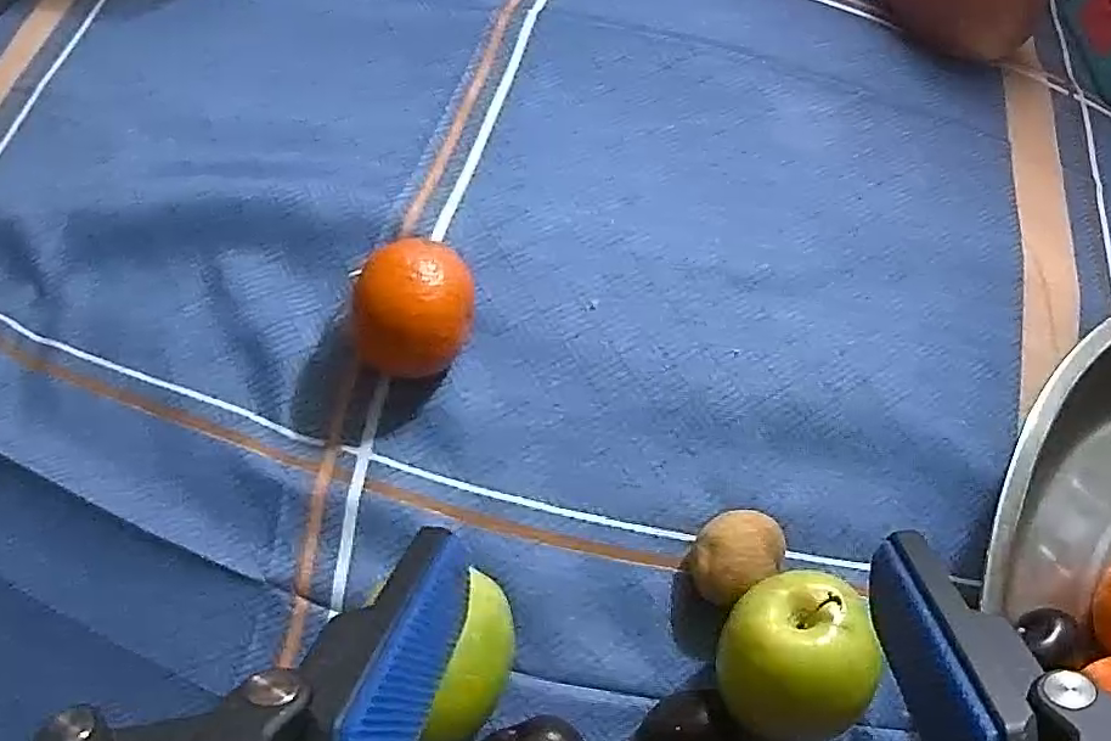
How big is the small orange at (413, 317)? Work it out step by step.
Real size ≈ 3.6 cm
Endpoints: (413, 239), (413, 377)
Size in pixels = 377 − 239 = 138 px
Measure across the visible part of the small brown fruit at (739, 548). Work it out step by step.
Real size ≈ 2.6 cm
Endpoints: (693, 582), (775, 522)
Size in pixels = √((775 − 693)² + (582 − 522)²) = 102 px
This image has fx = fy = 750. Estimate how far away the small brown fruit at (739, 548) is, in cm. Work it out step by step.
Distance = focal length × real size ÷ size in pixels = 750 × 2.6 ÷ 102 = 19.1 cm
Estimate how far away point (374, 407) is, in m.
0.195
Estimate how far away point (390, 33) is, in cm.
24.6
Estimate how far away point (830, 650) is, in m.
0.148
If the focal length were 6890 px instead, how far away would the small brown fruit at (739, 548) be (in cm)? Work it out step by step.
Distance = focal length × real size ÷ size in pixels = 6890 × 2.6 ÷ 102 = 175.6 cm
